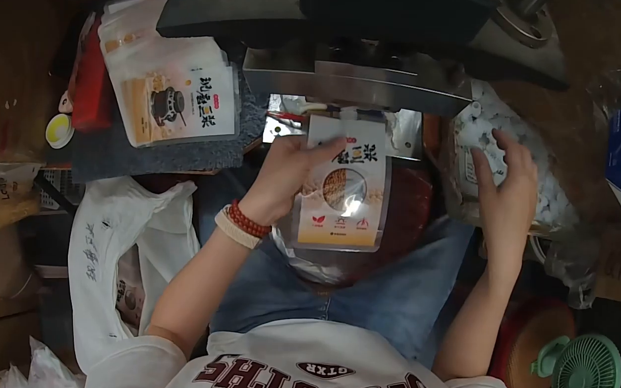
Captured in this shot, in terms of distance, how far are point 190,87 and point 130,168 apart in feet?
0.48

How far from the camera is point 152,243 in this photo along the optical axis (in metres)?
0.58

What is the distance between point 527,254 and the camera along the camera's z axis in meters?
0.79

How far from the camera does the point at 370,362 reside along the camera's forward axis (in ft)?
0.93

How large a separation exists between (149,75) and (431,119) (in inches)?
15.84

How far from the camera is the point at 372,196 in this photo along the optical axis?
34.9cm

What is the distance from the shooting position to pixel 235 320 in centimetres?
48.8

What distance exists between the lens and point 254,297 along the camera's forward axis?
1.622 feet

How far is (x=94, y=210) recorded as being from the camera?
0.42 meters

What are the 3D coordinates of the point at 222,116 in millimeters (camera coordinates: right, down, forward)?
(-119, -108, 397)

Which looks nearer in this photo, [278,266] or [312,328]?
[312,328]

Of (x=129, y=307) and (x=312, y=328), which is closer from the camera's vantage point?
(x=312, y=328)

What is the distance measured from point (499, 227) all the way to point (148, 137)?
0.45 m

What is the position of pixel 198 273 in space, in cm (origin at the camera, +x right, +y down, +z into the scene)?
(-12.5, 8.7, 31.7)

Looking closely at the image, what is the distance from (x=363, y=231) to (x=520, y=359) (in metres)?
0.68

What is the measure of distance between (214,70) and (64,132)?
29.1 cm

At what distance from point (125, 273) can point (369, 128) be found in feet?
1.85

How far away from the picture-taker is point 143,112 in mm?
379

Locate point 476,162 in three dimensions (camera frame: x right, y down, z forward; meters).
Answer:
(0.179, -0.037, 0.295)

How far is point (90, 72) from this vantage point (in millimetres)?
359
